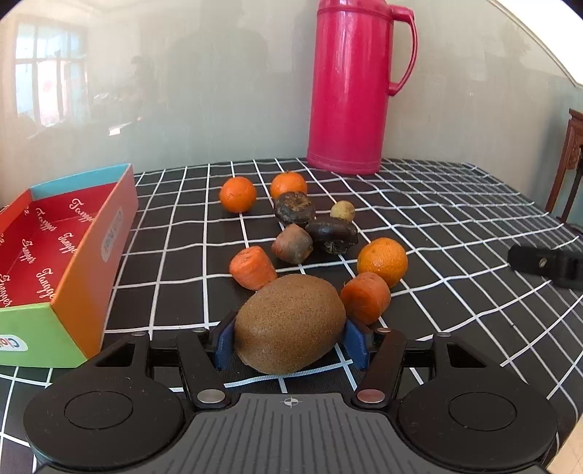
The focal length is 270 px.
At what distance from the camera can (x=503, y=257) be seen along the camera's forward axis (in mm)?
246

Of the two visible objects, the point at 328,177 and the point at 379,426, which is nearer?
the point at 379,426

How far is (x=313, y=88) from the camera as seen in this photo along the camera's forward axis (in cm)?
38.8

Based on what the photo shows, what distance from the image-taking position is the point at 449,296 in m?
0.196

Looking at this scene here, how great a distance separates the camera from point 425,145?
1.822 ft

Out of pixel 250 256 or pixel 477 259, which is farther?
pixel 477 259

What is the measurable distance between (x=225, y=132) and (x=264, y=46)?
0.579 ft

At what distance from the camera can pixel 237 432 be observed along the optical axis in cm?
4.8

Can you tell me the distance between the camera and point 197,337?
0.095 meters

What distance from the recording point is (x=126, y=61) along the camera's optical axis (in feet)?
1.047

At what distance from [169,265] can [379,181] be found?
0.329 m

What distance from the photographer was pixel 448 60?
439 mm

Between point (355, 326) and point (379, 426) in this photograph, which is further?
point (355, 326)

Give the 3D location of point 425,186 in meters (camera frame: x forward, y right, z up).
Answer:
(0.407, 0.223, 0.110)

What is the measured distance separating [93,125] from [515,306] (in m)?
0.660

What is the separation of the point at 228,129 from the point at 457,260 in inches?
16.49

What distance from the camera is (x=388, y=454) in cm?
4.0

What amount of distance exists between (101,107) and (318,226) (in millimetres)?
454

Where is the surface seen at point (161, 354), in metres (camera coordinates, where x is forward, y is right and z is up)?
(0.088, -0.048, -0.038)

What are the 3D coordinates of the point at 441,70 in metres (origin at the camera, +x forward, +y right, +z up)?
(0.452, 0.347, 0.420)

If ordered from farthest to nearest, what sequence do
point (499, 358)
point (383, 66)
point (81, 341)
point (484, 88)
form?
point (484, 88) → point (383, 66) → point (499, 358) → point (81, 341)

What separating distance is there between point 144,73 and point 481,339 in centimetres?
57.5

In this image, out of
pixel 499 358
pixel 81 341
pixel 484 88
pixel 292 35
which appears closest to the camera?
pixel 81 341
